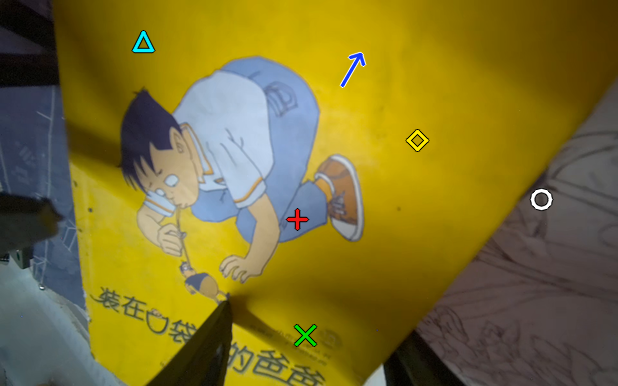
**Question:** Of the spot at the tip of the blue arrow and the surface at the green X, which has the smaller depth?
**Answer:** The spot at the tip of the blue arrow.

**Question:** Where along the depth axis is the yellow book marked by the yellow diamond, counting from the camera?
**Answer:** 5.1 cm.

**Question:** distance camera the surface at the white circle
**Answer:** 6.8 cm.

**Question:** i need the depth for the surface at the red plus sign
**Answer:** 6.7 cm.

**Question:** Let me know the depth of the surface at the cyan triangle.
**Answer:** 6.4 cm.

